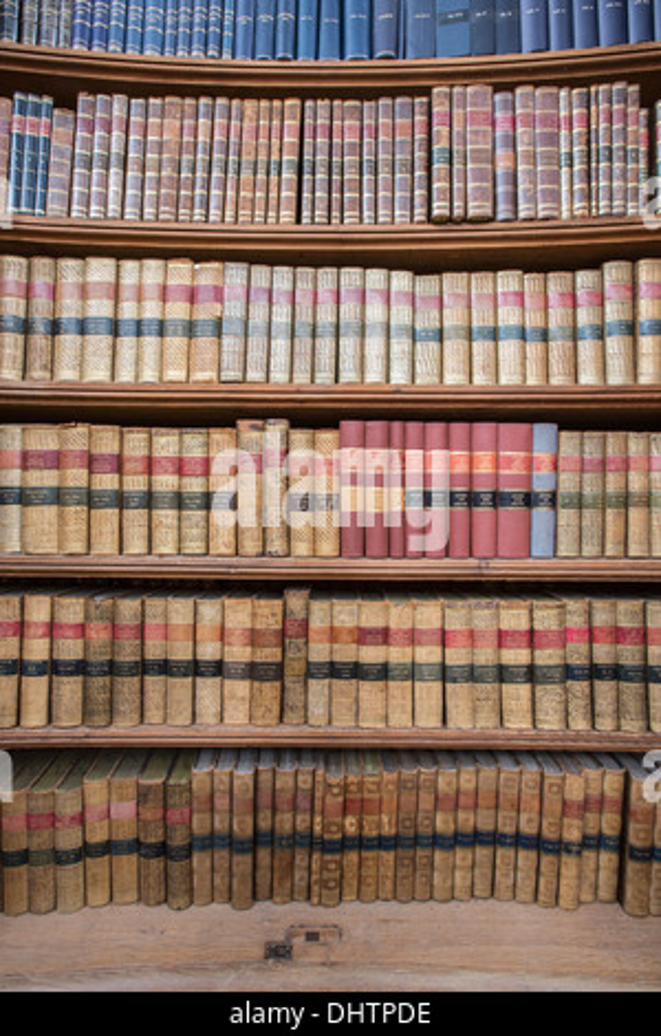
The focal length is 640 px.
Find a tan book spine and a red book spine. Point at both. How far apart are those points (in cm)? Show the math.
Tan book spine: at (276, 488), depth ≈ 119.8 cm
Red book spine: at (351, 488), depth ≈ 119.4 cm
Gap in the image plane ≈ 14.0 cm
Depth gap = 119.8 − 119.4 = 0.4 cm
Straight-line distance = √(gap in the image plane² + depth gap²) = √(14.0² + 0.4²) = 14.0 cm
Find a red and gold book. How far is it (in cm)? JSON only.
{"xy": [514, 490], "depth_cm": 119.9}
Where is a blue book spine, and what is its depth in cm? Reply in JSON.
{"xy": [543, 492], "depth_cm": 119.9}
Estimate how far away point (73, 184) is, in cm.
120.1
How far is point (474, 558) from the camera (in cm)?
120.4
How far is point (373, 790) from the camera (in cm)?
122.8
